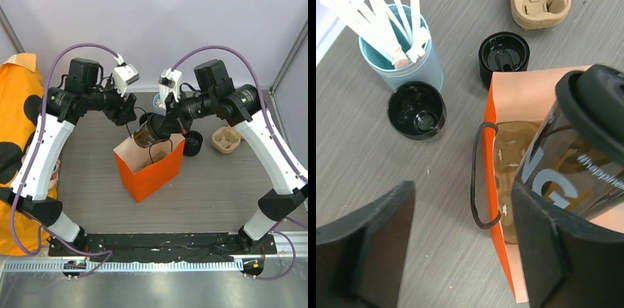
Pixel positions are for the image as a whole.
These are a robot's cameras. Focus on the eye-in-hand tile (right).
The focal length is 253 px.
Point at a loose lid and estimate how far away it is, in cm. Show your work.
Location: (504, 54)
Opposite edges: (479, 65), (526, 44)
Span in the image = √((526 - 479)² + (65 - 44)²) = 51 px
True span ≈ 8.9 cm
Distance = focal length · true span / span in the image = 253 · 8.9 / 51 = 44.2 cm
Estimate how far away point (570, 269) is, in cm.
6.8
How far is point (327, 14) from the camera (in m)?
0.532
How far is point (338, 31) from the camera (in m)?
0.541
